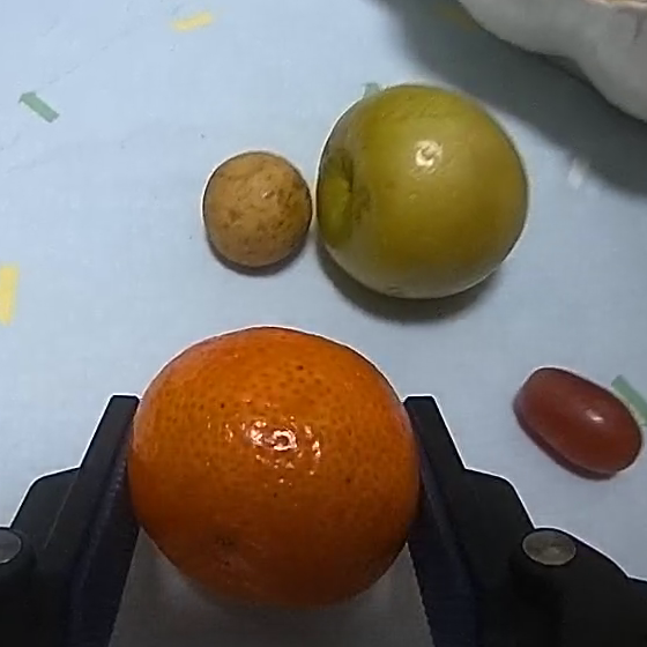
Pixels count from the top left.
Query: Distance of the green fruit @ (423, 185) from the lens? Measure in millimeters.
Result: 136 millimeters
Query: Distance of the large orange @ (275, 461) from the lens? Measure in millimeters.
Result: 86 millimeters
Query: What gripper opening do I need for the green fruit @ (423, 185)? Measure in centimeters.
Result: 4.5 centimeters
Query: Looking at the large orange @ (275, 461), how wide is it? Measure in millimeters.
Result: 39 millimeters
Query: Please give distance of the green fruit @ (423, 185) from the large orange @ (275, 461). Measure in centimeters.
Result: 7.0 centimeters
